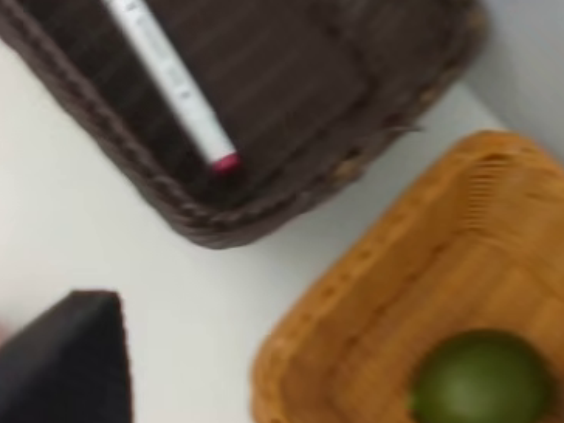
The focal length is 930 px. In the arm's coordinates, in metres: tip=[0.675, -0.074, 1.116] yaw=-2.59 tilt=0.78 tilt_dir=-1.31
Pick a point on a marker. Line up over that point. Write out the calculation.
Marker: at (126, 2)
Where the gripper would land: (221, 411)
Offset right in the image ~ -0.066 m
Offset up in the image ~ 0.213 m
Image right, in the arm's axes = (cos(yaw), sin(yaw)) = (cos(-2.59), sin(-2.59)) = (-0.852, -0.524)
Image up, in the arm's axes = (-sin(yaw), cos(yaw)) = (0.524, -0.852)
Move = offset right * image right + offset up * image up = -0.066 * (-0.852, -0.524) + 0.213 * (0.524, -0.852) = (0.168, -0.147) m
Goal = tip + move = (0.675, -0.074) + (0.168, -0.147) = (0.843, -0.221) m
Length of the move = sqrt(0.168**2 + (-0.147)**2) = 0.223 m
Lined up to begin with (within 0.02 m)? 0.223 >= 0.02, so no
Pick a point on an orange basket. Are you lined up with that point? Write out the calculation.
Orange basket: at (498, 240)
Where the gripper would land: (221, 411)
Offset right in the image ~ 0.154 m
Offset up in the image ~ 0.093 m
Image right, in the arm's axes = (cos(yaw), sin(yaw)) = (cos(-2.59), sin(-2.59)) = (-0.852, -0.524)
Image up, in the arm's axes = (-sin(yaw), cos(yaw)) = (0.524, -0.852)
Move = offset right * image right + offset up * image up = 0.154 * (-0.852, -0.524) + 0.093 * (0.524, -0.852) = (-0.082, -0.160) m
Goal = tip + move = (0.675, -0.074) + (-0.082, -0.160) = (0.593, -0.234) m
Length of the move = sqrt((-0.082)**2 + (-0.160)**2) = 0.180 m
Lined up (within 0.02 m)? 0.180 >= 0.02, so no
